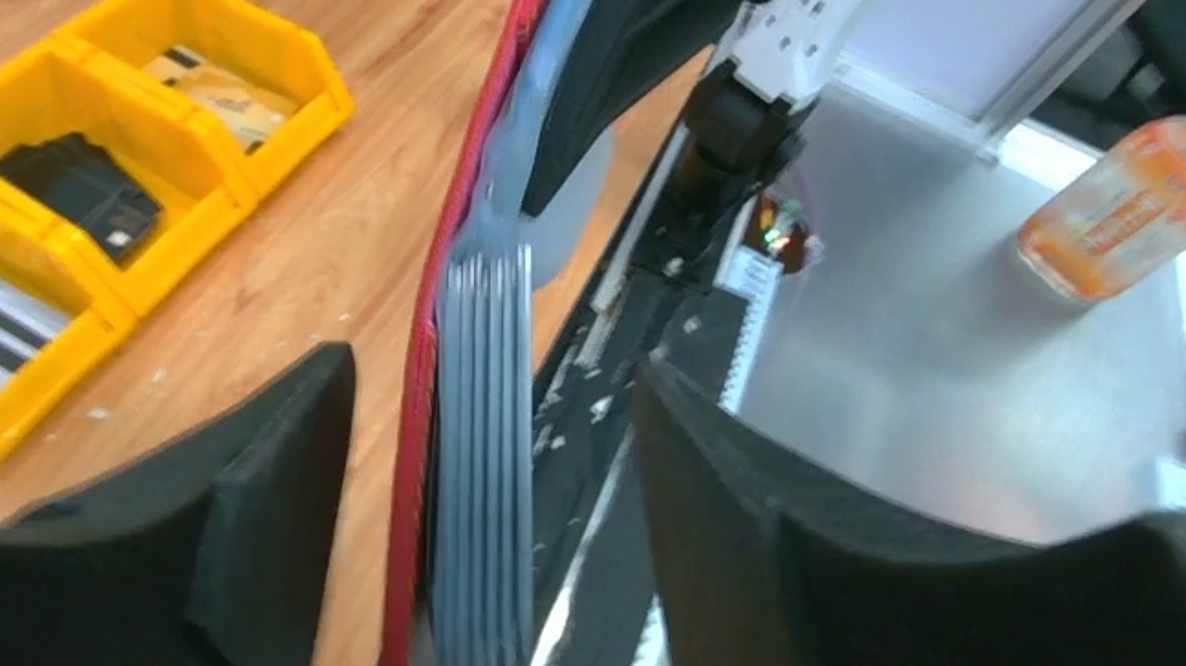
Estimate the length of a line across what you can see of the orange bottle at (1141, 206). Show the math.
True size ≈ 9.9 cm
Endpoints: (1106, 153), (1175, 257)
Apparent size = √((1175 - 1106)² + (257 - 153)²) = 125 px
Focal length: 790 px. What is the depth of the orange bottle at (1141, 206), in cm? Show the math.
Distance from the camera = focal length × true size / apparent size = 790 × 9.9 / 125 = 62.6 cm
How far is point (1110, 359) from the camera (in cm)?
68.5
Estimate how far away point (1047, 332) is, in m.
0.69
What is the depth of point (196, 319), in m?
0.53
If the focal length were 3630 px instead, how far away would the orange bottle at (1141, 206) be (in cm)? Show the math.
Distance from the camera = focal length × true size / apparent size = 3630 × 9.9 / 125 = 287.5 cm
